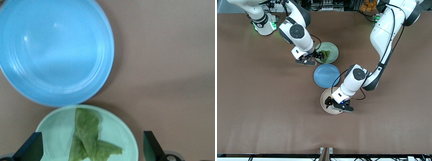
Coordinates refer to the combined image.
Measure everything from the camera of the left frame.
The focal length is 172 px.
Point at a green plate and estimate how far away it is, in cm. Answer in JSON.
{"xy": [58, 135], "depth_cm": 33.1}
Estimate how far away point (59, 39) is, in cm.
28.4
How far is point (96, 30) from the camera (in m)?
0.266
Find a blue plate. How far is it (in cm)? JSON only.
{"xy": [52, 44], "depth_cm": 28.8}
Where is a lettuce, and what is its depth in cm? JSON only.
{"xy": [88, 139], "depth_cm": 29.8}
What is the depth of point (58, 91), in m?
0.303
